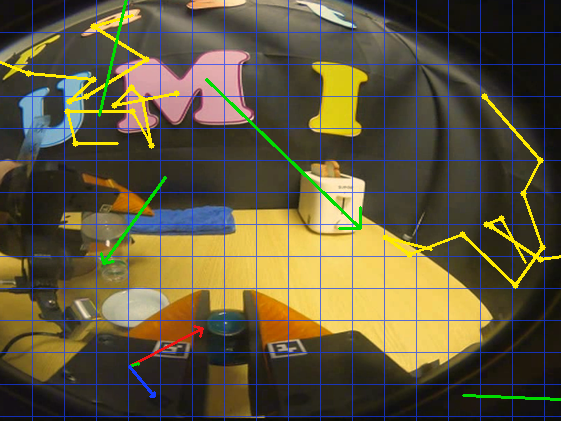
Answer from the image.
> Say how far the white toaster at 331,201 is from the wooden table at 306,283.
247 mm
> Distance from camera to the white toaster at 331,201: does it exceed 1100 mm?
no
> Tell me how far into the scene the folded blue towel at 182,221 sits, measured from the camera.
562 mm
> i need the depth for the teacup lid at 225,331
93 mm
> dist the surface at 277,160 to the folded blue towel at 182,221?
346 mm
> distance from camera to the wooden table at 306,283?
350 mm
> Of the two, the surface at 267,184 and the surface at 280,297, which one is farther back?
the surface at 267,184
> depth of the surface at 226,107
540 mm
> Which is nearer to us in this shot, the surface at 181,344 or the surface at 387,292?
the surface at 181,344
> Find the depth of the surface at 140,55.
406 mm
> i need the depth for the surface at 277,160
654 mm
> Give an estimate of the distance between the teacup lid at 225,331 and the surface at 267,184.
618 mm
